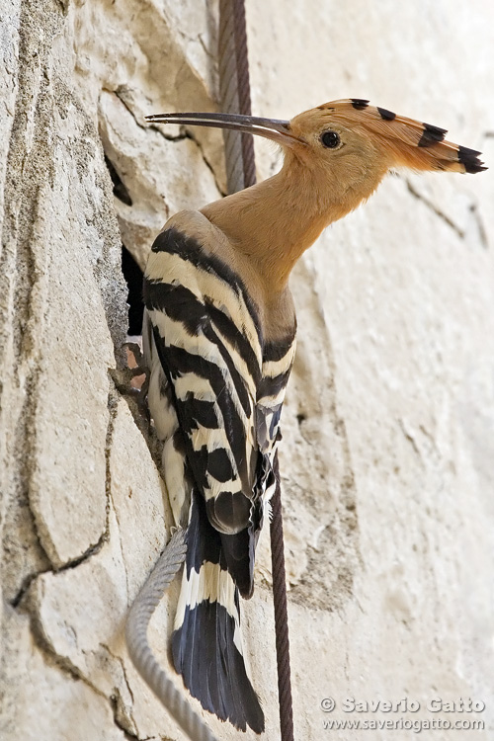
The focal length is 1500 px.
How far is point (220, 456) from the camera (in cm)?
52.8
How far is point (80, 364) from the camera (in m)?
0.508
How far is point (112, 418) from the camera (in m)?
0.518
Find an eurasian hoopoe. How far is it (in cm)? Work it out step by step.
Position in the image: (247, 356)
Opposite edges: (188, 687), (306, 114)
Size in the image = √((306 - 188)² + (687 - 114)²) = 585 px
True size ≈ 21.5 cm
Depth = focal length · true size / size in the image = 1500 · 21.5 / 585 = 55.1 cm
